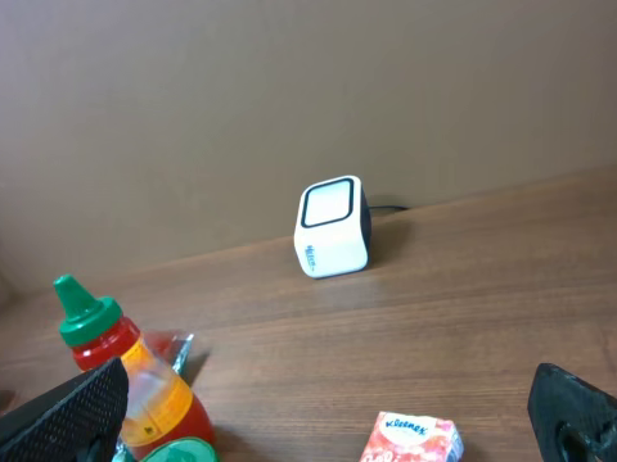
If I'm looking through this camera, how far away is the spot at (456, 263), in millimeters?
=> 461mm
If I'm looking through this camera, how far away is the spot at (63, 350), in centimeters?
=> 63.3cm
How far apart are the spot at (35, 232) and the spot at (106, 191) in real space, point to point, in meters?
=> 0.235m
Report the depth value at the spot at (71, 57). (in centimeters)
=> 66.5cm
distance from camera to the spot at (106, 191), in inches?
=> 30.7in
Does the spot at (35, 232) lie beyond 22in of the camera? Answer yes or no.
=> yes
